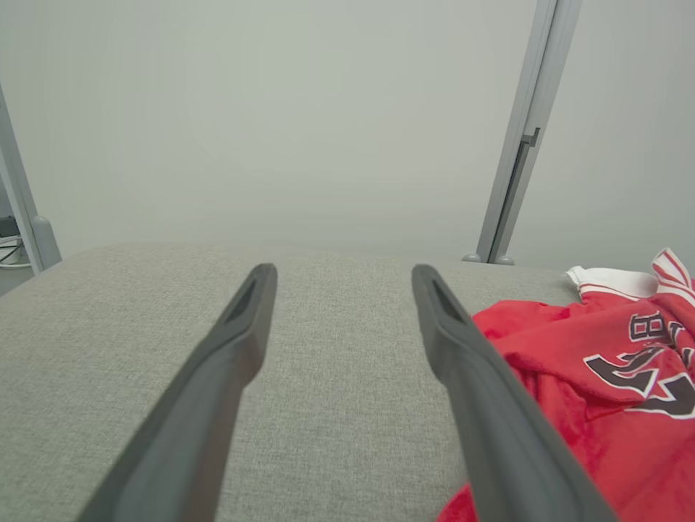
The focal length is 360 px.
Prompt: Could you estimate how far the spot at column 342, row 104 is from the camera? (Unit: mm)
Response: About 635 millimeters.

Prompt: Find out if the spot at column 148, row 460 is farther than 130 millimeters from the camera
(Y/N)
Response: N.

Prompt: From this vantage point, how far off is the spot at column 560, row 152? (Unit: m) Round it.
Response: About 0.64 meters.

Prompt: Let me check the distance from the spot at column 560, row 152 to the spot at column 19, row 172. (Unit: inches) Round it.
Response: About 45 inches.

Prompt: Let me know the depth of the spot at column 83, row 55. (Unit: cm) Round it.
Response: About 63 centimeters.

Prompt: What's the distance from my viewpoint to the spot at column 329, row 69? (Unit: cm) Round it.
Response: About 61 centimeters.

